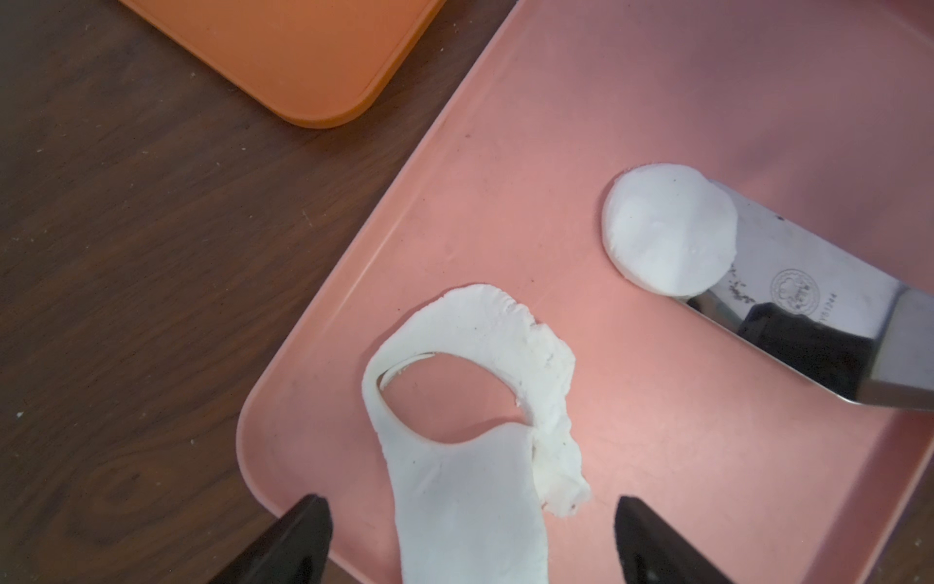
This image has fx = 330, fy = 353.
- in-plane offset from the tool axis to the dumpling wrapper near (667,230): Right 0.100 meters / up 0.043 meters
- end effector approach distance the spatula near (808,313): 0.076 meters
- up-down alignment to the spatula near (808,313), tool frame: Up 0.010 meters
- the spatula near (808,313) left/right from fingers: Right 0.165 meters
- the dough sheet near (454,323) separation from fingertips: 0.076 meters
